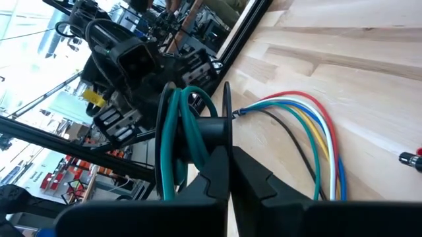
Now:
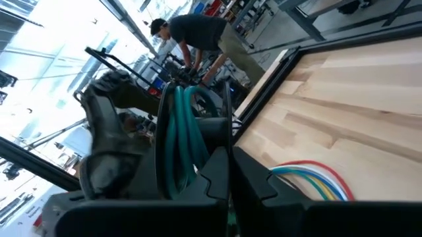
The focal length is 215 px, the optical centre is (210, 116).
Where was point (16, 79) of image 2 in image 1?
out of view
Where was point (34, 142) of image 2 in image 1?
[17, 111]
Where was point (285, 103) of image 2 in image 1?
[266, 36]
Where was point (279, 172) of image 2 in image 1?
[261, 106]
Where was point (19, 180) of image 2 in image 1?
[13, 149]
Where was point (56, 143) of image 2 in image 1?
[41, 110]
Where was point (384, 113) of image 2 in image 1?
[366, 30]
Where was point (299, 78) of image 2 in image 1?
[281, 6]
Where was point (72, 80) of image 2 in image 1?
[41, 40]
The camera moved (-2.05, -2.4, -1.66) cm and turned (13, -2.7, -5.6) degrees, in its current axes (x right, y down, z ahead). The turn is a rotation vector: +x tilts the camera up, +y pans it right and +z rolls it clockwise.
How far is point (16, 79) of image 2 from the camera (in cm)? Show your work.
Same point in image 1: out of view, so can't triangulate
Estimated depth ≈ 332.2 cm
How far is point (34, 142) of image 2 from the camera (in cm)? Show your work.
Same point in image 1: (17, 111)
Lens distortion: small
Without the rotation = (17, 111) rotated by (-13, 2.7, 5.6) degrees = (32, 142)
Shift in x = 32 - 34 = -2 px, too small to triangulate
Estimated depth ≈ 430.5 cm
